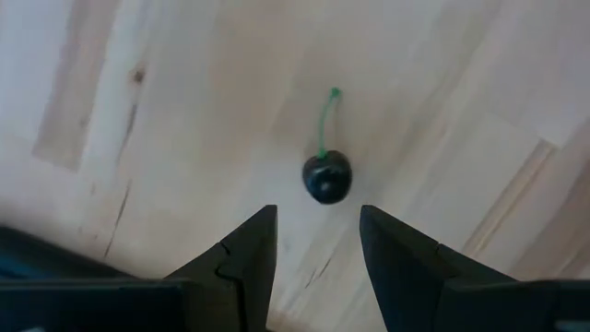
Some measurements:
For alignment with the long stem @ (x=336, y=92), how should the TCP move across and up or down in its own frame? (in millimeters) No need to be exact.
9 millimeters right, then 41 millimeters up
would 30 millimeters of forward travel leave the gripper short of the long stem @ (x=336, y=92)
(Y/N)
Y
